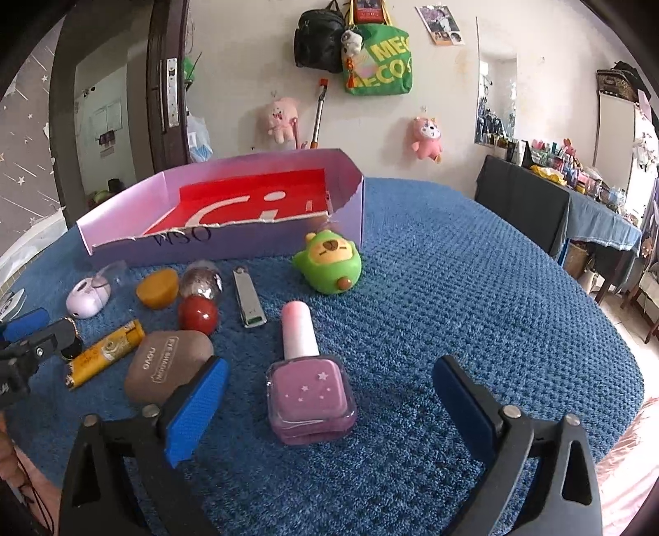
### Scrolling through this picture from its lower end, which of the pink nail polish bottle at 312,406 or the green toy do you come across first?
the pink nail polish bottle

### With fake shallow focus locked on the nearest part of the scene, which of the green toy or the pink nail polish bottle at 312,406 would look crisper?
the pink nail polish bottle

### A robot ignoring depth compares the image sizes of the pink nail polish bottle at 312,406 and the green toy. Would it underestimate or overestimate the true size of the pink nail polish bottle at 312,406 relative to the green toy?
overestimate

